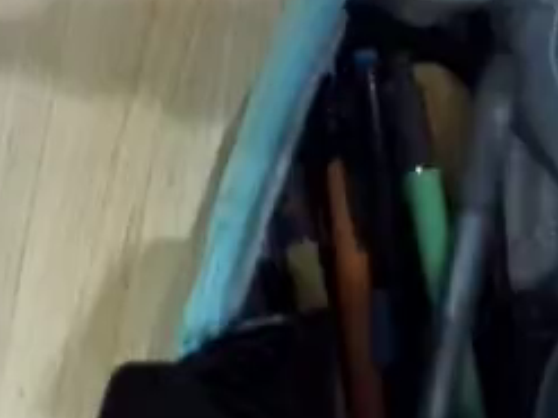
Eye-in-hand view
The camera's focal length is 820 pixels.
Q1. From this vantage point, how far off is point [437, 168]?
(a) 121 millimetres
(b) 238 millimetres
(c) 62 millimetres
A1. b

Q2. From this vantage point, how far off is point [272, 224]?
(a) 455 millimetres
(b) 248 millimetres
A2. b

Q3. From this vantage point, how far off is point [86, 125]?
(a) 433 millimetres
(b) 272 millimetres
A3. b

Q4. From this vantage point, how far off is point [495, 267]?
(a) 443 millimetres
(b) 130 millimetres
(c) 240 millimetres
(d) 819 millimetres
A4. c

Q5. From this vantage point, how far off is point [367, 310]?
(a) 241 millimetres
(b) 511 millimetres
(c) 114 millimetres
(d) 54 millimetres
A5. a

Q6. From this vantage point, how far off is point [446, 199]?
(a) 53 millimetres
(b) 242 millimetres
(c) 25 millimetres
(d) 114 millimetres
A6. b

